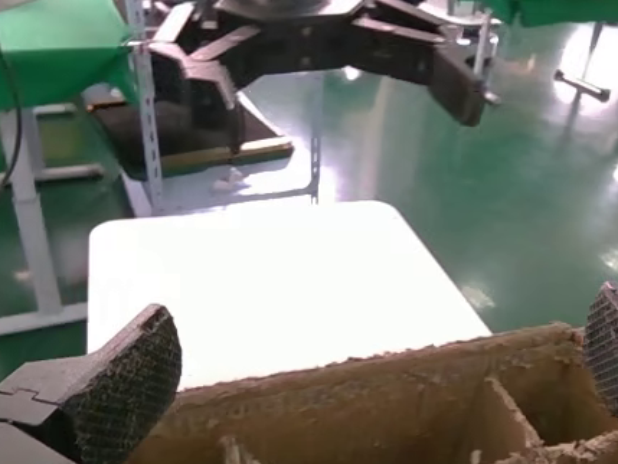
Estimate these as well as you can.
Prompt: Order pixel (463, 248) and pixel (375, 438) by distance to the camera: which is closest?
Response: Pixel (375, 438).

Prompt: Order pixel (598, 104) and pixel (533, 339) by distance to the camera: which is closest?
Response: Pixel (533, 339).

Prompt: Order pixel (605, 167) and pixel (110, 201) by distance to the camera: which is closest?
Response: Pixel (110, 201).

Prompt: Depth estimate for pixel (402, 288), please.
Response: 1.05m.

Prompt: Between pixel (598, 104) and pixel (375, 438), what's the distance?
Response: 3.96m.

